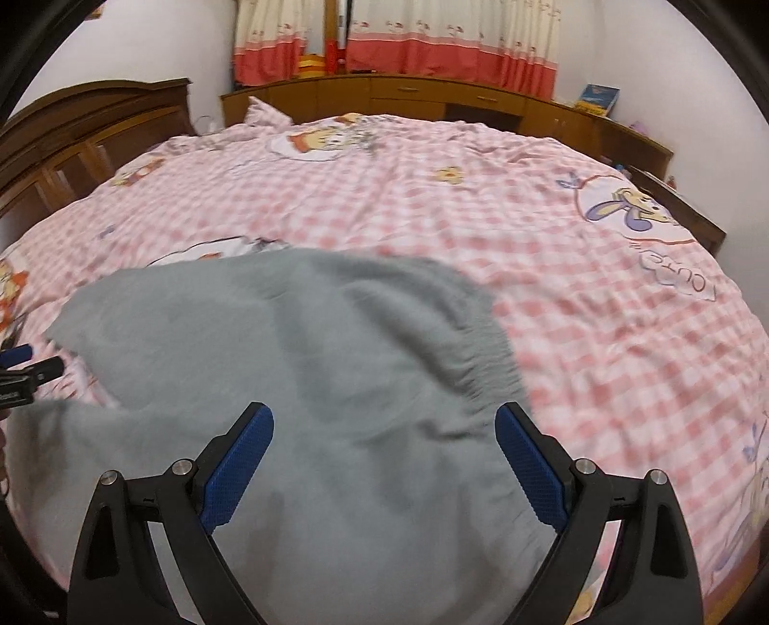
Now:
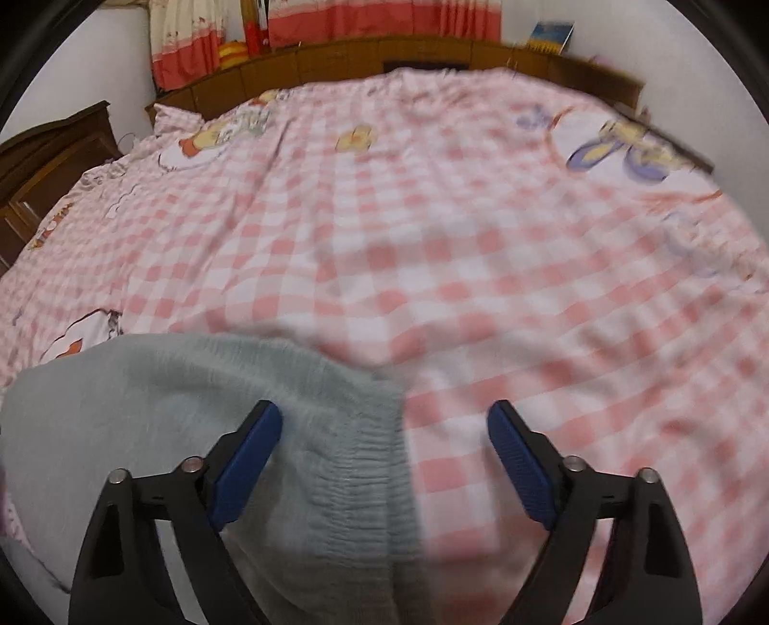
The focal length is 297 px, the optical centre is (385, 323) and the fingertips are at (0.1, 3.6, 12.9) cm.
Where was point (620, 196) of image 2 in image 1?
[615, 236]
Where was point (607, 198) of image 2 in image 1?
[606, 236]
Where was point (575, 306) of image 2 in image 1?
[577, 283]
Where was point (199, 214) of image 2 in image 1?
[342, 194]
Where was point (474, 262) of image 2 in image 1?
[525, 256]
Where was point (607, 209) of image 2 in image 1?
[604, 242]
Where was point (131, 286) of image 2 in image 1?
[293, 224]
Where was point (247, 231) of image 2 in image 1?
[387, 214]
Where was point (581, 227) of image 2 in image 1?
[586, 249]
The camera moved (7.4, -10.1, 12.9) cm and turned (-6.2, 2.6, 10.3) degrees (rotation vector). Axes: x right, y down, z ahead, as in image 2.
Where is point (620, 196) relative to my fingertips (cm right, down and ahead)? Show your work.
Match in image 1: (615, 236)
Lens distortion: too large to triangulate
Depth by eye ≈ 18.8 cm
Right of the camera ≈ 21.5 cm
Down from the camera ≈ -11.6 cm
Offset = (right, down, depth) - fingertips = (21.5, -11.6, 18.8) - (0.1, 3.6, 12.9) = (21.4, -15.2, 5.9) cm
Between the fingers? no
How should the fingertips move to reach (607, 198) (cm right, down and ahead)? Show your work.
Match in image 1: (606, 236)
Lens distortion: too large to triangulate
Depth by eye ≈ 19.4 cm
Right of the camera ≈ 20.2 cm
Down from the camera ≈ -11.4 cm
Offset = (right, down, depth) - fingertips = (20.2, -11.4, 19.4) - (0.1, 3.6, 12.9) = (20.1, -15.0, 6.5) cm
Between the fingers? no
